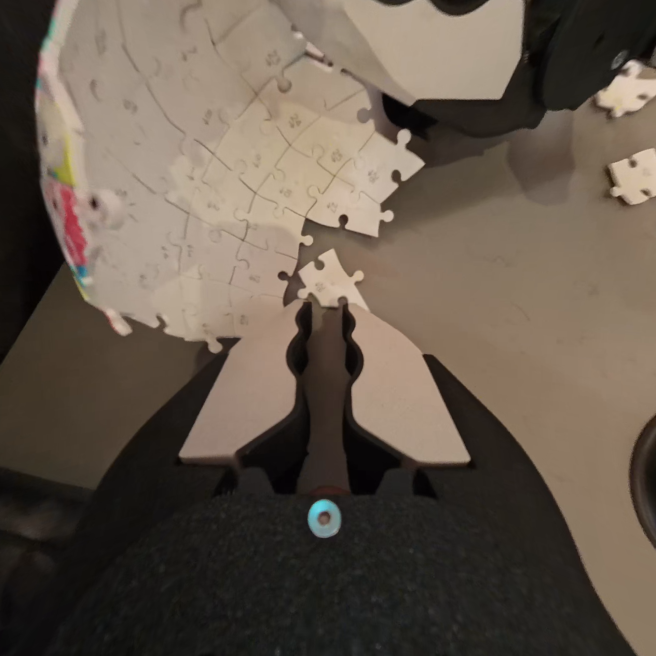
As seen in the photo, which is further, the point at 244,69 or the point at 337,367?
the point at 337,367

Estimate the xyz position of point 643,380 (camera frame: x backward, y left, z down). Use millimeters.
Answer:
(-144, -165, 27)

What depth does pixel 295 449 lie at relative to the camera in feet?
0.235

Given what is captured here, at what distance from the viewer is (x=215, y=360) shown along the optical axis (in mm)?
90

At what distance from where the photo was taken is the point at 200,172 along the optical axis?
0.113 m

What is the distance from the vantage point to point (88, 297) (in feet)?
0.222

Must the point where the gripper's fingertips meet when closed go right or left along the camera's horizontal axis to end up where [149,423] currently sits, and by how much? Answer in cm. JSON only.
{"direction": "left", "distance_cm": 4.4}

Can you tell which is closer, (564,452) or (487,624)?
(487,624)

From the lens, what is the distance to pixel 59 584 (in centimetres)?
4.4

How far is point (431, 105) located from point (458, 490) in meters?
0.128

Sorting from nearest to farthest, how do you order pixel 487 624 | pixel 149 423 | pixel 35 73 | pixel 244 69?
pixel 487 624 → pixel 149 423 → pixel 244 69 → pixel 35 73

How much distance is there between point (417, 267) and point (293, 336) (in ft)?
0.295

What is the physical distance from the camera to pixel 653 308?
14.9cm

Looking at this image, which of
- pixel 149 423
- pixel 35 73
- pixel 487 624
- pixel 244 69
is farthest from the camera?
pixel 35 73

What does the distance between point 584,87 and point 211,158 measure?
162 millimetres

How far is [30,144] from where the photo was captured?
0.437ft

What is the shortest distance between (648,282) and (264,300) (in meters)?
0.210

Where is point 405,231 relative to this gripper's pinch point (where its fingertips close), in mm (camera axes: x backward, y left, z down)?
(-14, -45, -45)

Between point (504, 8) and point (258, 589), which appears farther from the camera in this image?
point (504, 8)

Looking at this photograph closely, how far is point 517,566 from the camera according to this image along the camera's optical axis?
0.044 m

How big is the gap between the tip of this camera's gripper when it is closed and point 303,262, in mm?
32

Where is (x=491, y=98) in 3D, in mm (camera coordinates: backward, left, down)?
(-111, -66, -92)

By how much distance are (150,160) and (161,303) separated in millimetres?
48

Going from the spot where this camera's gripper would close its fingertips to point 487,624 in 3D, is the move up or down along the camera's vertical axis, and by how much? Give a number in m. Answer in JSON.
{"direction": "down", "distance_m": 0.052}

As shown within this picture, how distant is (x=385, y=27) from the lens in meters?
0.083

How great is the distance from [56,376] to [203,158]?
0.449 feet

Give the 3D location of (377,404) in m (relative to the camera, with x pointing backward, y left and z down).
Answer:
(-0.076, -0.014, 0.021)
